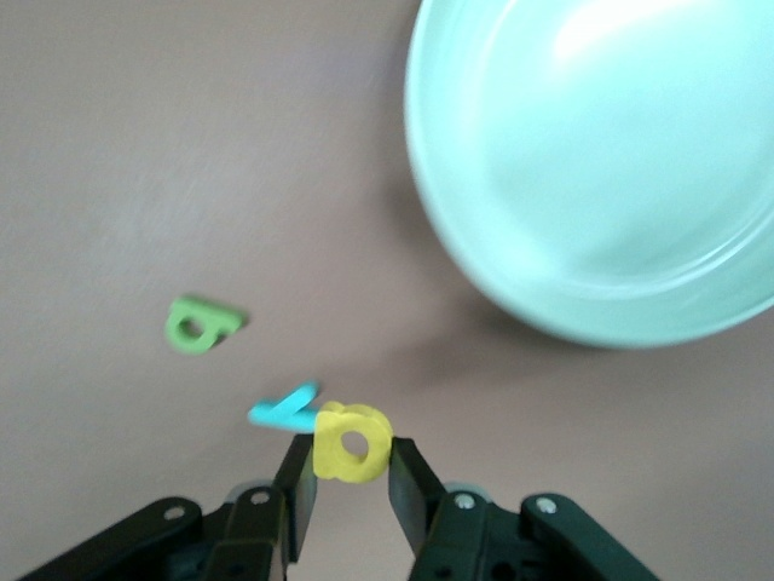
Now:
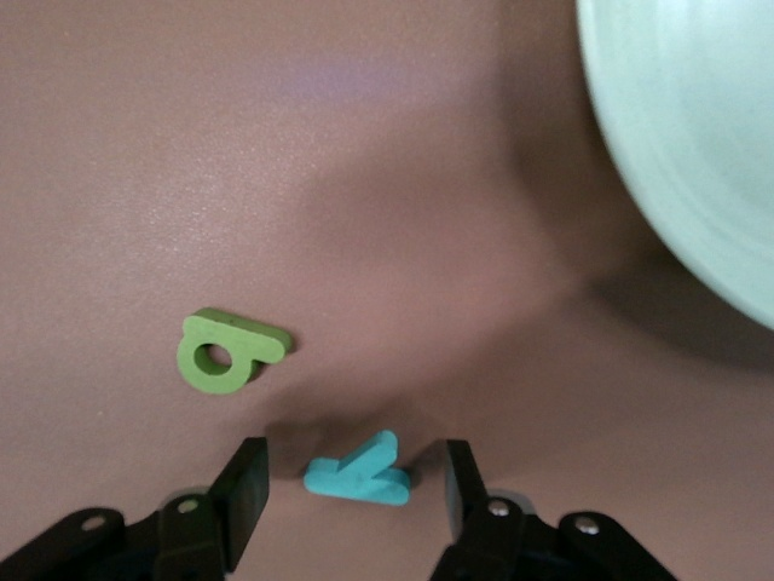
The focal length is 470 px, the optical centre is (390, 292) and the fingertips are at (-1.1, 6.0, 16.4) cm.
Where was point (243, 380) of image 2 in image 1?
[209, 345]
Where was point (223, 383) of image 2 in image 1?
[195, 347]
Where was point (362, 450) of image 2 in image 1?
[288, 394]
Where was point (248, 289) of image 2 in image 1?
[216, 281]
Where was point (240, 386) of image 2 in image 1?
[206, 349]
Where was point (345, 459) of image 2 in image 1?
[276, 400]
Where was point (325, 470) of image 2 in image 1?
[263, 408]
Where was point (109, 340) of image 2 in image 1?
[118, 316]
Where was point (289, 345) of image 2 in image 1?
[242, 321]
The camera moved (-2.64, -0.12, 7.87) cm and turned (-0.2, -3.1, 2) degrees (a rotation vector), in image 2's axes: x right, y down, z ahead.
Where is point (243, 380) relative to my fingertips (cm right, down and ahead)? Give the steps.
Same point in image 1: (209, 345)
Lens distortion: small
Without the rotation = (209, 345) rotated by (0.2, 3.1, -2) degrees = (240, 348)
Parallax in y = 348 - 380 = -32 px
Pixels from centre = 348 - 292 = 56 px
Depth = (focal length × move down - pixels from centre × move ahead) / parallax = (470 × (-0.12) - 56 × 7.87) / (-32) = (-56.4 - 440.72) / (-32) = -497.12 / (-32) = 15.5 cm
Right of the camera = (x - centre x) × depth / focal length = (243 - 390) × 15.5 / 470 = -4.8 cm
Down from the camera = (y - centre y) × depth / focal length = (380 - 292) × 15.5 / 470 = 2.9 cm
From the fingertips = (right, down, depth) - fingertips = (-4.8, 2.9, 15.5) - (-1.1, 6.0, 16.4) = (-3.7, -3.1, -0.9) cm
If I closed now, would that point be between the fingertips? no
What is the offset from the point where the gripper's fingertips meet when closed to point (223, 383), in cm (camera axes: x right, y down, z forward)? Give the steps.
Same point in image 1: (195, 347)
Lens distortion: small
Without the rotation = (195, 347) rotated by (0.2, 3.1, -2) degrees = (226, 350)
Parallax in y = 350 - 383 = -33 px
Pixels from centre = 350 - 292 = 58 px
Depth = (focal length × move down - pixels from centre × move ahead) / parallax = (470 × (-0.12) - 58 × 7.87) / (-33) = (-56.4 - 456.46) / (-33) = -512.86 / (-33) = 15.5 cm
Right of the camera = (x - centre x) × depth / focal length = (223 - 390) × 15.5 / 470 = -5.5 cm
Down from the camera = (y - centre y) × depth / focal length = (383 - 292) × 15.5 / 470 = 3.0 cm
From the fingertips = (right, down, depth) - fingertips = (-5.5, 3.0, 15.5) - (-1.1, 6.0, 16.4) = (-4.4, -3.0, -0.9) cm
If I closed now, would that point be between the fingertips? no
